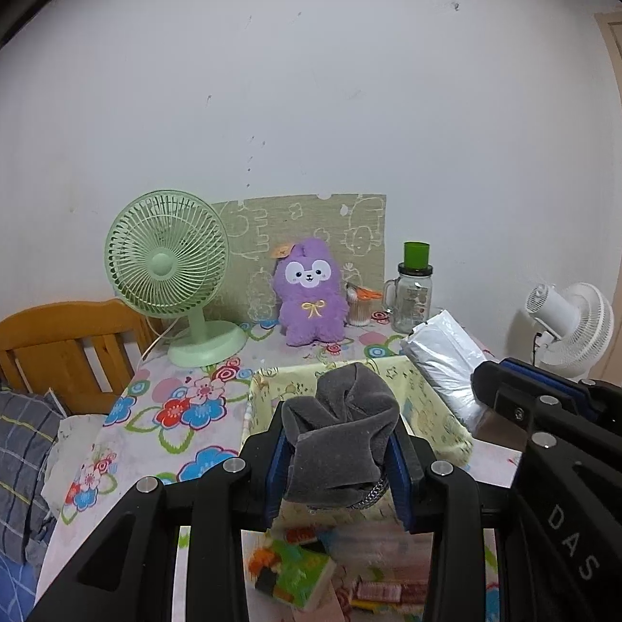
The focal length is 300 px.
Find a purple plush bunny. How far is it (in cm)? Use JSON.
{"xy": [311, 292], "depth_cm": 55.6}
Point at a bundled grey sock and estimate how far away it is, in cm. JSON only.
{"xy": [342, 431], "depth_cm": 9.1}
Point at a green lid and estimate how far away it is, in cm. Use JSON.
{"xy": [416, 256], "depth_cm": 53.8}
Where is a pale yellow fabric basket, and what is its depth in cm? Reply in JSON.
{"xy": [433, 416], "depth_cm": 28.5}
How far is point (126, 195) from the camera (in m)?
0.493
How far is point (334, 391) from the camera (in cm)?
10.6
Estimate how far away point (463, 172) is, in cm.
59.4
